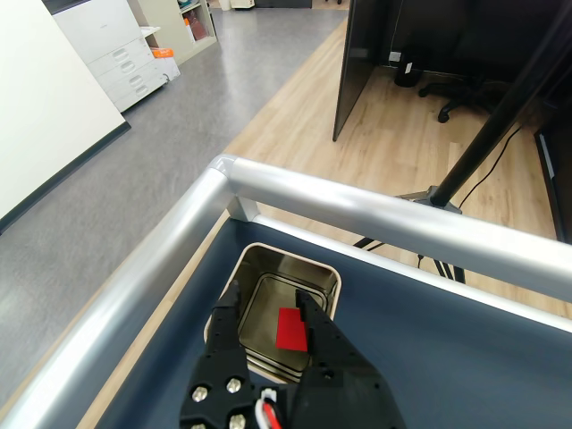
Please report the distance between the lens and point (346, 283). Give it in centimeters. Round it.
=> 22
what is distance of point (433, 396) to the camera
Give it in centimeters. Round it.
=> 18
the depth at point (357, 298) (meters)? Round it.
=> 0.22
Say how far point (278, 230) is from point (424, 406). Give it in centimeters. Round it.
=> 20
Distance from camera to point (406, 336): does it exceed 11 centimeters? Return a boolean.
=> true
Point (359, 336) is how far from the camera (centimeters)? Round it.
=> 20
